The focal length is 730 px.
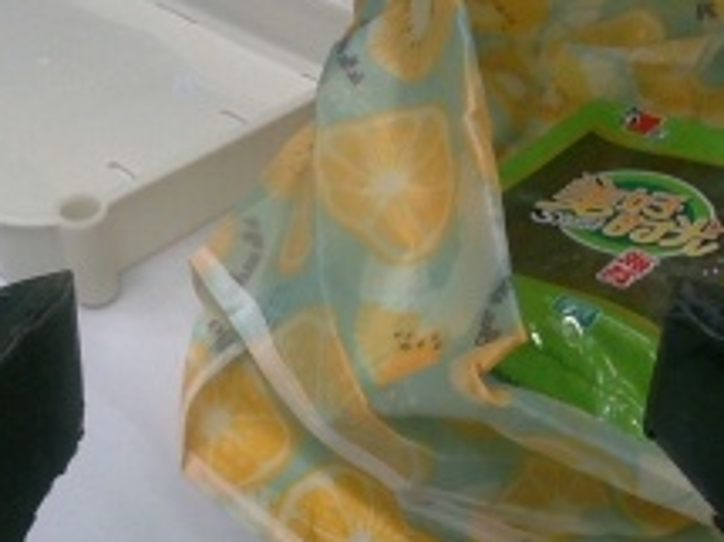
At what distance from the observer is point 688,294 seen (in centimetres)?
9.1

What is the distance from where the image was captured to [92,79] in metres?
0.35

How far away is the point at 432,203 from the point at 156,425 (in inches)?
4.19

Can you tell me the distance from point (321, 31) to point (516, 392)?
0.886 ft

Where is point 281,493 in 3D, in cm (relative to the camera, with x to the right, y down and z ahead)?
(-2.2, 6.0, 19.7)

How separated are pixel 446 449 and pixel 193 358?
3.83 inches

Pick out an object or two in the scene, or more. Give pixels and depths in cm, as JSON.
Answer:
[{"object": "green snack packet", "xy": [658, 240], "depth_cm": 24.9}]

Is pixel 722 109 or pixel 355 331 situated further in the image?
pixel 722 109

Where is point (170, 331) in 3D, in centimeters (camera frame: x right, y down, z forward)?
(-6.5, 2.0, 24.1)

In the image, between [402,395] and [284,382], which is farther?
[284,382]

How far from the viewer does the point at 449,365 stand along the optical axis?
14.8 centimetres

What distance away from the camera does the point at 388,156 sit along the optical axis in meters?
0.19

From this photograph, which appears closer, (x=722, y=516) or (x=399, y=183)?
(x=722, y=516)

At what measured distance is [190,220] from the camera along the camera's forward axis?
0.874 feet

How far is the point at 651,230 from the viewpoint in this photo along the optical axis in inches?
10.00

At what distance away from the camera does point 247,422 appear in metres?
0.20

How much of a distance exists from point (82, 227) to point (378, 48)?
104 millimetres

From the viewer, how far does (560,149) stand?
29.4 cm
